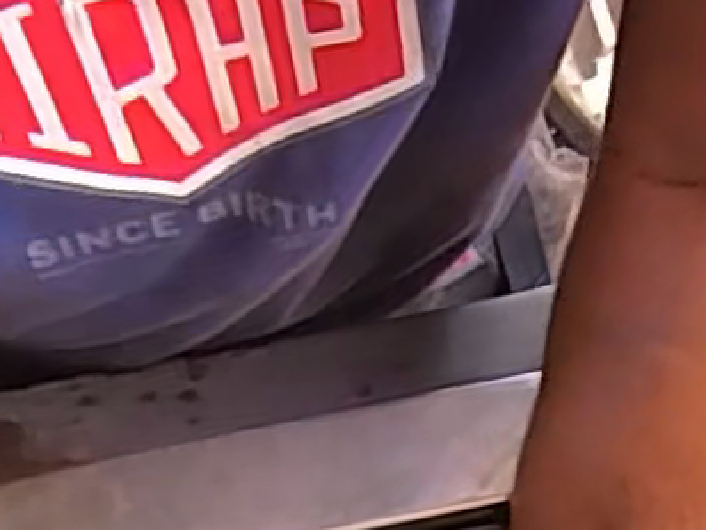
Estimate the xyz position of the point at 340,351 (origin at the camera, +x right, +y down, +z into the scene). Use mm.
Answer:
(-5, 35, 501)

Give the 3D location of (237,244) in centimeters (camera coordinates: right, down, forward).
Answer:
(-3.5, -0.6, 38.8)

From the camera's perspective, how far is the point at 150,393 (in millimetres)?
490

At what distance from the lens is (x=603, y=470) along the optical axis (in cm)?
39.4

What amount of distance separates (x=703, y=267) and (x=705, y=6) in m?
0.078

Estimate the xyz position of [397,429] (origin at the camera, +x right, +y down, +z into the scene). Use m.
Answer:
(0.017, 0.064, 0.478)

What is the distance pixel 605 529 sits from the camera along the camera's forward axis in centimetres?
39.9

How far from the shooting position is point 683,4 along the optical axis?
327 mm

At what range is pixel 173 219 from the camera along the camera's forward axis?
1.233ft

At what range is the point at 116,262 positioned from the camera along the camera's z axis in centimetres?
38.5

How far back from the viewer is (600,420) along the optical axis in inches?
15.47

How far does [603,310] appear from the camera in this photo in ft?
1.277

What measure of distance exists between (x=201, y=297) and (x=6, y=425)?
0.127 meters

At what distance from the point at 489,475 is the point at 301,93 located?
7.61 inches

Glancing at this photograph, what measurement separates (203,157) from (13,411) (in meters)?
0.184

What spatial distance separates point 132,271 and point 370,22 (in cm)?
12.6

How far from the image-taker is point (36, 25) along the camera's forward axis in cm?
31.3
